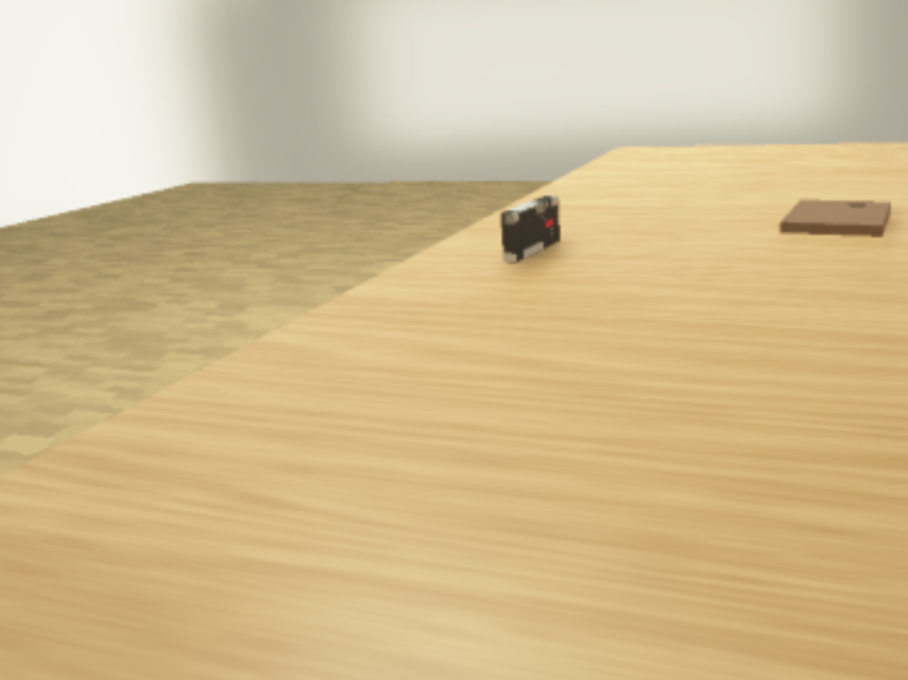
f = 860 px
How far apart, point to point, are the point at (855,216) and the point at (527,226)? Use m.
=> 0.235 meters
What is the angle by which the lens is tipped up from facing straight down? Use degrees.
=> 71 degrees
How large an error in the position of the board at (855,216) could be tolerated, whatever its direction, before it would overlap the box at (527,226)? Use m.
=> 0.155 meters
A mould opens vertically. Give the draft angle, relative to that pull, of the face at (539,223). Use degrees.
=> 0 degrees
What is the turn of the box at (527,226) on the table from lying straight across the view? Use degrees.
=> 58 degrees
